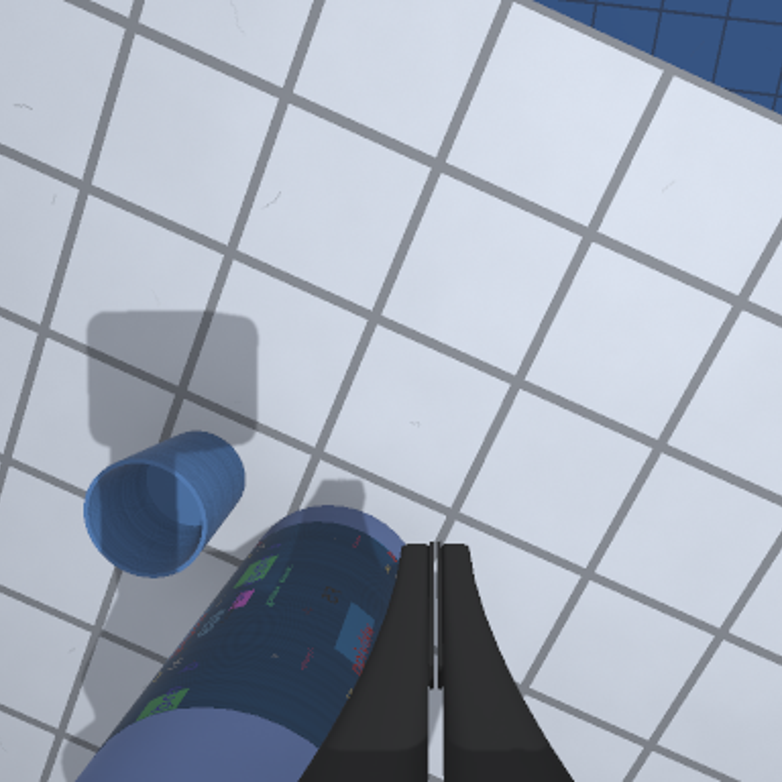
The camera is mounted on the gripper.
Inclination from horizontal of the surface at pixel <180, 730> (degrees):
90
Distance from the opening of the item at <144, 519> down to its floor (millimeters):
32
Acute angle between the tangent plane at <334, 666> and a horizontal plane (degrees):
90
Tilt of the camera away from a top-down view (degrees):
15
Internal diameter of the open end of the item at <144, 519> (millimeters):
37
